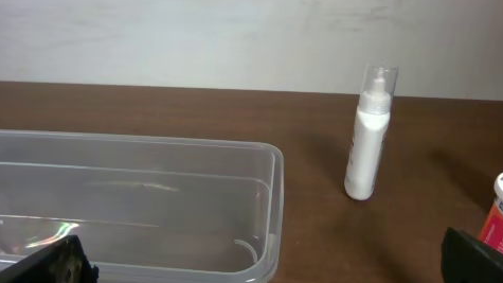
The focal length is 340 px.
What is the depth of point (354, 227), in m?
0.329
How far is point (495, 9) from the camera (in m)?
0.517
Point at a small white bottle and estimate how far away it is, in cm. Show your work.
Position in the image: (373, 113)
Edges: (358, 199), (381, 67)
Size in pixels = √((381 - 358)² + (199 - 67)²) = 134 px
Physical size ≈ 13.7 cm
Depth = focal length × physical size / size in pixels = 340 × 13.7 / 134 = 34.8 cm
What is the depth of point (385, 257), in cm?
29.8
